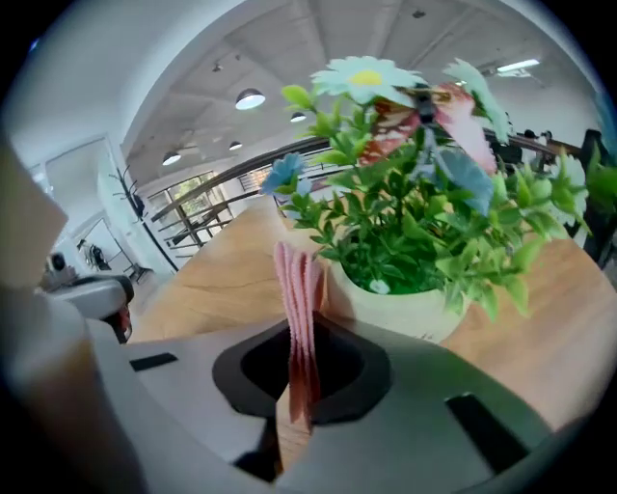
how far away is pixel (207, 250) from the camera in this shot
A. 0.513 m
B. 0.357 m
B
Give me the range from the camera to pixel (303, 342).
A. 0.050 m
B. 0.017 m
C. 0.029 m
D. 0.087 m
D
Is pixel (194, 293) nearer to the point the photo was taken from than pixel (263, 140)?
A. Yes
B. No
A
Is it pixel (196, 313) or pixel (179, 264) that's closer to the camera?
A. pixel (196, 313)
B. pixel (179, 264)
A
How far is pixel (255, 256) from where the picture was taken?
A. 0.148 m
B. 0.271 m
B
